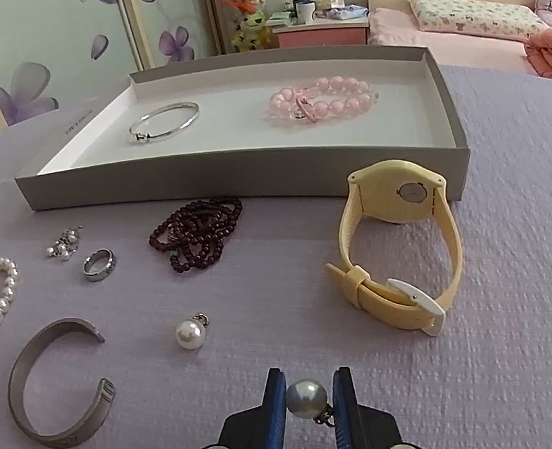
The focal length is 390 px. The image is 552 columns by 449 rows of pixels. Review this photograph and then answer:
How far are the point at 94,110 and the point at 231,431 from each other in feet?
1.219

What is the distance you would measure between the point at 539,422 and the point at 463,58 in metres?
1.417

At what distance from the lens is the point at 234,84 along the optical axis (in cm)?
38.5

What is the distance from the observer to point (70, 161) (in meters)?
0.329

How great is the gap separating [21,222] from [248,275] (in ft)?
0.737

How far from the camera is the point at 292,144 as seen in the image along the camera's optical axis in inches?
10.77

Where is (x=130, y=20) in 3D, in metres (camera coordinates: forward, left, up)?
(1.332, 0.588, 0.834)

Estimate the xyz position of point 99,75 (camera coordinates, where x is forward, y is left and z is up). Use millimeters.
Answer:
(1224, 632, 548)

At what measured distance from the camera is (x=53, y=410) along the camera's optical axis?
14.6 cm

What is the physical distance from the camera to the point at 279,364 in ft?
0.488

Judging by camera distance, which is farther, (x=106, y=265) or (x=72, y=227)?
(x=72, y=227)

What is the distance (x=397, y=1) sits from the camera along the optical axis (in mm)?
1778

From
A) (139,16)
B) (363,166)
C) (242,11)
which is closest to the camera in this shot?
(363,166)

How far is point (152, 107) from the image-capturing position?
389 mm

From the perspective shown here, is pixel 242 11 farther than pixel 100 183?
Yes

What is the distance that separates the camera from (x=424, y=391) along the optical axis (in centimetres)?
12.8

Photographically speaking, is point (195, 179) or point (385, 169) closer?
point (385, 169)

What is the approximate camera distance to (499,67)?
3.733ft

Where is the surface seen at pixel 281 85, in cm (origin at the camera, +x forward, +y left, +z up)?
(36.3, -0.3, 13.6)

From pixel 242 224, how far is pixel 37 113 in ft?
3.472

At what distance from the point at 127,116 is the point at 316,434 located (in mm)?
371

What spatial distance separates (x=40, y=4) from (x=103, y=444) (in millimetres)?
1272

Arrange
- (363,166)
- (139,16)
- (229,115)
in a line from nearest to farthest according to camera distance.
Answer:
1. (363,166)
2. (229,115)
3. (139,16)
